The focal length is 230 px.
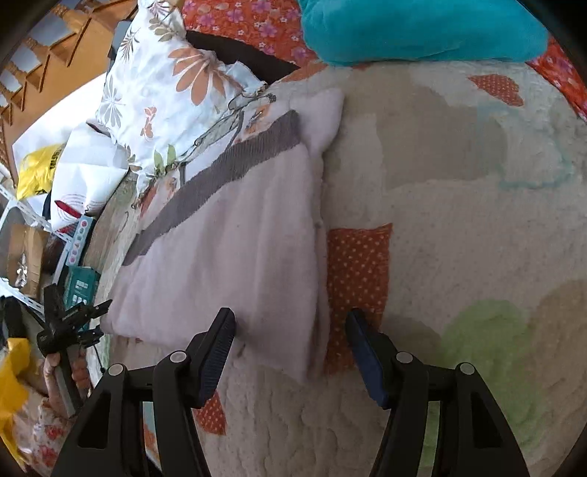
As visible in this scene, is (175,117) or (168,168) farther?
(168,168)

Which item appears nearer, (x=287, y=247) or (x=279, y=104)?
(x=287, y=247)

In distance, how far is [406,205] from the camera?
126 millimetres

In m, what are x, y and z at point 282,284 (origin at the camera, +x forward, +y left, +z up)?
(0.129, 0.006, -0.026)

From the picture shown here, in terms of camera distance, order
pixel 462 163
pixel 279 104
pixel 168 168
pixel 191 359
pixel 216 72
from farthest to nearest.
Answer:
pixel 168 168 > pixel 216 72 > pixel 279 104 > pixel 462 163 > pixel 191 359

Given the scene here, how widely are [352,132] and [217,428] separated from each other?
0.26 m

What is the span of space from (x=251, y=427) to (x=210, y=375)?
0.246 feet

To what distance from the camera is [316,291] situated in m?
0.12

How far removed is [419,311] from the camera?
0.10 m

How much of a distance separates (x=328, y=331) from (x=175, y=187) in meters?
0.39

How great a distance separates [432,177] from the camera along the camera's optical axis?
0.404ft

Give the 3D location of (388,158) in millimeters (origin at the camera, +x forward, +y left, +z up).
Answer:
(149, -69, 59)

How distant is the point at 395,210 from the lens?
12.9 cm

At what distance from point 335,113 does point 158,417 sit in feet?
0.79

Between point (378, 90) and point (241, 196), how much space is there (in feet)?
0.57

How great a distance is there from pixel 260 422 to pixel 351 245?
126 millimetres

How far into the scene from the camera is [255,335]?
12.6cm

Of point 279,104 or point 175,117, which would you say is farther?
point 175,117

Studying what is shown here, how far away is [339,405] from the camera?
0.09 metres

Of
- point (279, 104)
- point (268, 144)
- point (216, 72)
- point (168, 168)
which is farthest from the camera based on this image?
point (168, 168)

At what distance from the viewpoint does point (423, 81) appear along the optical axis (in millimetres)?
157

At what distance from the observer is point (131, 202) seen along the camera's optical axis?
0.59 metres

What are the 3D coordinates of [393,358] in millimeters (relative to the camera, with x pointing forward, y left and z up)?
(69, -37, -43)
